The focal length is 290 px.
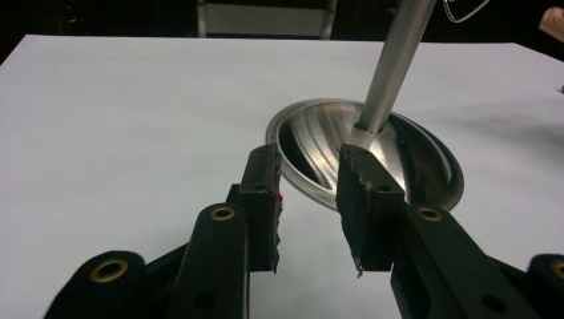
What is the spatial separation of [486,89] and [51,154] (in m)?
0.44

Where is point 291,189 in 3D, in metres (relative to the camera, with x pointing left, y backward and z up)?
(-0.007, -0.175, -0.018)

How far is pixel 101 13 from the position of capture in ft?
5.09

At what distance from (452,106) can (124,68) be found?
0.33 metres

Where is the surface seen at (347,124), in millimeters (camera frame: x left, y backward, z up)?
(-54, -233, 28)

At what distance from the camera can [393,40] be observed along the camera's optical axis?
0.17 meters

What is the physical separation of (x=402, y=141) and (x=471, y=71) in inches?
11.03

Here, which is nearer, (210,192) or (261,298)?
(261,298)

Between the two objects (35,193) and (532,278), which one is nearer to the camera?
(532,278)

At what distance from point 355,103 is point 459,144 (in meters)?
0.09

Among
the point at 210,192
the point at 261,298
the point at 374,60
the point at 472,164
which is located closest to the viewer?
the point at 261,298

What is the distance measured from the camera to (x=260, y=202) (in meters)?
0.07

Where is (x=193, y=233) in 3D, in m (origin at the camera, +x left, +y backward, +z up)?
(0.019, -0.063, -0.016)

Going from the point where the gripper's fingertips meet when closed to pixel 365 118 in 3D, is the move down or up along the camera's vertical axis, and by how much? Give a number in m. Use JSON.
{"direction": "up", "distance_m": 0.034}

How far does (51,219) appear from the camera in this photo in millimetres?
137

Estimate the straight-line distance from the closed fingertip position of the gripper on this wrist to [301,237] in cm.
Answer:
4.9

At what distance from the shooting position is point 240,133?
21.4 cm

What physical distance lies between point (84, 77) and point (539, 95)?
513 mm

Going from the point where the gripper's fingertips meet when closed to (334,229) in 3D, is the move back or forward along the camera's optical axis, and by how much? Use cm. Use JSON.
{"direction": "forward", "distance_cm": 4.3}

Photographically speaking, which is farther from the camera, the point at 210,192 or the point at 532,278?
the point at 210,192

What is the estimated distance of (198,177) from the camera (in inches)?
6.81

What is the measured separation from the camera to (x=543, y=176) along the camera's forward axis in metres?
0.22

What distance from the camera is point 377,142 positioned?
0.21 metres

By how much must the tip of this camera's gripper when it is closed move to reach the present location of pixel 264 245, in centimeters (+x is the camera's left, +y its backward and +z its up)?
(1.5, 3.5, -1.6)

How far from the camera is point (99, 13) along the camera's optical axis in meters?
1.56

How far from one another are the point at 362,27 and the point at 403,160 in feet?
6.38

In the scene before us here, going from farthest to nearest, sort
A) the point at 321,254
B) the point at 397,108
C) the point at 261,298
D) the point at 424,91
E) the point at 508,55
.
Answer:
the point at 508,55
the point at 424,91
the point at 397,108
the point at 321,254
the point at 261,298
